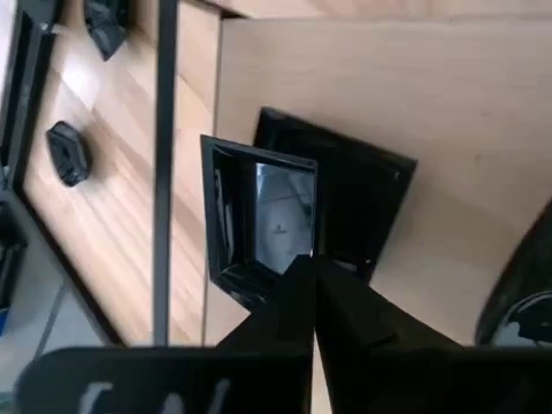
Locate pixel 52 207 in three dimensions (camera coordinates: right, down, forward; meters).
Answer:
(-0.369, 0.001, 0.615)

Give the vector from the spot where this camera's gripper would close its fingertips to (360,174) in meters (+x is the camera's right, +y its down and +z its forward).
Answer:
(0.019, -0.032, 0.027)

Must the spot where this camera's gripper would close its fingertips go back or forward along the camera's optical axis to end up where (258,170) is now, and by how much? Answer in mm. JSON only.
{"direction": "forward", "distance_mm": 29}

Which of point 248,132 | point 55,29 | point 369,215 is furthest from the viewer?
point 55,29

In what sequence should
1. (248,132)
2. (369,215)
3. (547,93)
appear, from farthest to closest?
(248,132)
(369,215)
(547,93)

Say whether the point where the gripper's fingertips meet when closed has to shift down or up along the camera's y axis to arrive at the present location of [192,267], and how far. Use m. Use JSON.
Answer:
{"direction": "down", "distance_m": 0.051}

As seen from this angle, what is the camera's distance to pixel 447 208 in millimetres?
128

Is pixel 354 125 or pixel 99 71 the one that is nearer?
pixel 354 125

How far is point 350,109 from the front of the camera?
0.14 m

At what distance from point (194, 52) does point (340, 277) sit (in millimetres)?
354

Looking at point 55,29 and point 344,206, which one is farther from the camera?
point 55,29

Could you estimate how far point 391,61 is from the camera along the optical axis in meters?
0.13

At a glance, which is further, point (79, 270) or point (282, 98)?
point (79, 270)

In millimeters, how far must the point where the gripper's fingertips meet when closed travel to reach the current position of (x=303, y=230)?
25

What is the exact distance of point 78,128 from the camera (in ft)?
1.73

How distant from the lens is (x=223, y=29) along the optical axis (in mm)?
172

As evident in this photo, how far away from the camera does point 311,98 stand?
0.15 m

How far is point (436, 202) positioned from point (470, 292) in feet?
0.11

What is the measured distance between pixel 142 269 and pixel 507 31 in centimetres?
48.4

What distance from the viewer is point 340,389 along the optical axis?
0.242 ft

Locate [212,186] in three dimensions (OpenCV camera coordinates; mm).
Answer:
(-24, -8, 143)

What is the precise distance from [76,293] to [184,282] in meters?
0.25

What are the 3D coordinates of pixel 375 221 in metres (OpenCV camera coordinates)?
(0.036, 0.005, 0.136)

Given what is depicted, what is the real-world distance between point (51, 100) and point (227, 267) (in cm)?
54.3

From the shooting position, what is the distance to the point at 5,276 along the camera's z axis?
2.92 metres

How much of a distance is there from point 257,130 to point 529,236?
10.7cm

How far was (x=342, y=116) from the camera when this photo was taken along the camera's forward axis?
0.462 ft
